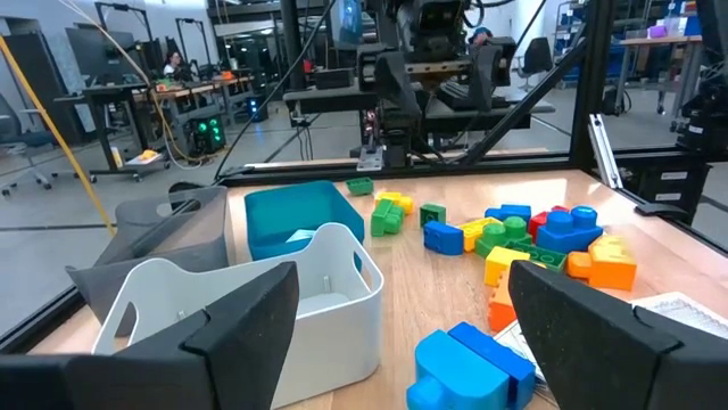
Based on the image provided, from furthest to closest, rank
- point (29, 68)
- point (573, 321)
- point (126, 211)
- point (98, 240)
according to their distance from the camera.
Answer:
point (29, 68) → point (98, 240) → point (126, 211) → point (573, 321)

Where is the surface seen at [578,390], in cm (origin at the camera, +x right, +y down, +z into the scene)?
(4.5, 3.8, 7.7)

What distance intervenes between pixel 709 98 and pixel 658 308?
62.7cm

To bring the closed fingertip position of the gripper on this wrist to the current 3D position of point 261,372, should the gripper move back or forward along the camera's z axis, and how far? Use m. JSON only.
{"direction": "back", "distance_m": 0.030}

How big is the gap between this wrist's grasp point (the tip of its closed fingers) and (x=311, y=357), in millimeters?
182

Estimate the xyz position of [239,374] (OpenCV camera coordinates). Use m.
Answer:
(-0.024, 0.031, 0.069)

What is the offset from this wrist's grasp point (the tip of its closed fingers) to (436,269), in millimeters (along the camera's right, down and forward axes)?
(71, 52, 319)

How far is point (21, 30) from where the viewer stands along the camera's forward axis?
3138mm

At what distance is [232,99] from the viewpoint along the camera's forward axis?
12.753 ft

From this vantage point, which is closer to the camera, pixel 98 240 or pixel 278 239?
pixel 278 239

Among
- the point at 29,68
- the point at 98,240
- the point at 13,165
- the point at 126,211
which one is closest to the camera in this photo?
the point at 126,211

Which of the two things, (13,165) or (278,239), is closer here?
(278,239)

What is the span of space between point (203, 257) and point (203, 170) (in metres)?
3.354

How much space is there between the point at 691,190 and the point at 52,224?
3572 millimetres

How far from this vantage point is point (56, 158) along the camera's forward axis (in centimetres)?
373.2

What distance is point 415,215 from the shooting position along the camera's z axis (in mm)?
570

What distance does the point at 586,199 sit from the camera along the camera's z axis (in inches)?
22.82

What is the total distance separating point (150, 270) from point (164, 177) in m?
3.420

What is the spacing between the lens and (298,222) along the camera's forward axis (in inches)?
21.66

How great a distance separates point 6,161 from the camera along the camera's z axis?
3446 mm

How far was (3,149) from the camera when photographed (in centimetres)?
344.2

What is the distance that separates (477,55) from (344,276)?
28.6cm

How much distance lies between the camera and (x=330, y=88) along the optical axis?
112.0 cm

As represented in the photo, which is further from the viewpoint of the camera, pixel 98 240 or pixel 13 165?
pixel 13 165

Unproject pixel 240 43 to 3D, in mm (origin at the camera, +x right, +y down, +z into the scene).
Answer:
(-1296, -1688, 3757)

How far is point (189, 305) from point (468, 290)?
0.916 ft

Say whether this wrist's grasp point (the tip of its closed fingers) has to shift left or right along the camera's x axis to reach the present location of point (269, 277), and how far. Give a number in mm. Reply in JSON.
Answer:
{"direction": "left", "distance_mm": 35}
